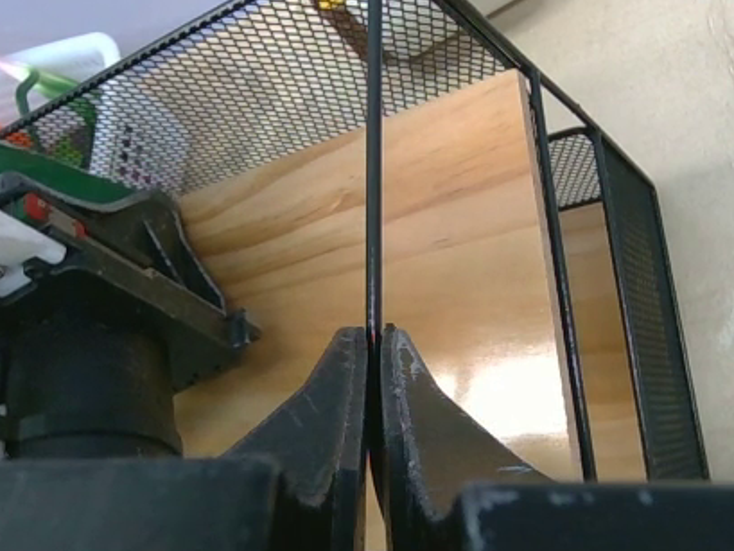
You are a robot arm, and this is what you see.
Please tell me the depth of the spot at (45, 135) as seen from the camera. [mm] 268 millimeters
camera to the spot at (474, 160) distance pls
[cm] 23.1 centimeters
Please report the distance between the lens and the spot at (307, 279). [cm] 26.5 centimeters
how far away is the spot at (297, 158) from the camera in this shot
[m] 0.279 meters
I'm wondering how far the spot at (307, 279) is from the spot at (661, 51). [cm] 23.9 centimeters
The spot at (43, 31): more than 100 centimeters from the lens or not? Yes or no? no
